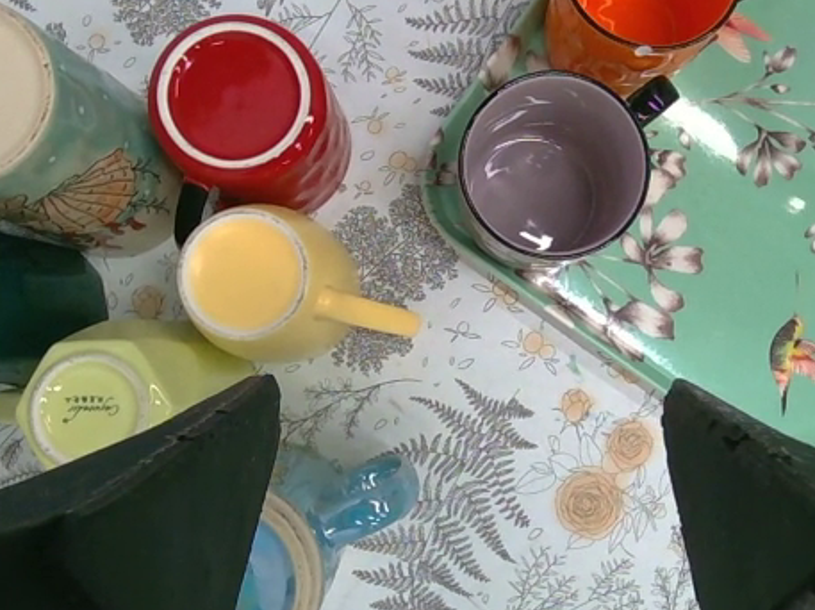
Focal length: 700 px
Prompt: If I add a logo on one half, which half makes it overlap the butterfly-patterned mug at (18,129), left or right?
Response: Left

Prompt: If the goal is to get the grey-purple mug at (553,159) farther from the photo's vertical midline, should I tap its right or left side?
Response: Left

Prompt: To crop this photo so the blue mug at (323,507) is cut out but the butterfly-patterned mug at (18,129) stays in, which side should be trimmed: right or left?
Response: Right

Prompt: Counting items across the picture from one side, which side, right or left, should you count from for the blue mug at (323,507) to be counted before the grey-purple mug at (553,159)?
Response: Left

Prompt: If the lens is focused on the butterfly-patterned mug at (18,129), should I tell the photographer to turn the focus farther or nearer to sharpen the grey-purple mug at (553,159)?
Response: Farther

